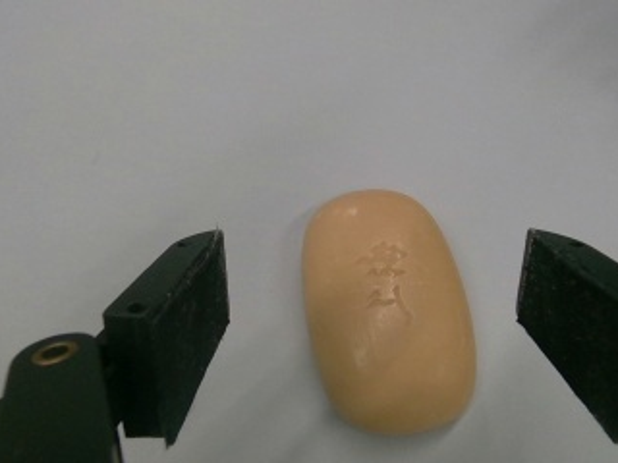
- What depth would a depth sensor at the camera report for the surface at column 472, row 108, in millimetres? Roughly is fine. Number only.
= 218
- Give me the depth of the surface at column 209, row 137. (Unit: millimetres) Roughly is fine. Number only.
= 215
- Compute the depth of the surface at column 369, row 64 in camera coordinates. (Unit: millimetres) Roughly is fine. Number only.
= 239
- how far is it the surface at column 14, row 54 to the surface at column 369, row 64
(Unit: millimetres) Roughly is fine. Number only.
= 209
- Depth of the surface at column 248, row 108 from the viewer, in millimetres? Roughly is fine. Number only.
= 224
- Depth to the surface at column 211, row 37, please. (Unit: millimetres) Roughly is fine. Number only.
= 256
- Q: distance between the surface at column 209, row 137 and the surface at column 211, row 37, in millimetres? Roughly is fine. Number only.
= 81
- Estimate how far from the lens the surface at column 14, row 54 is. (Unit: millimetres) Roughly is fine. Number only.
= 253
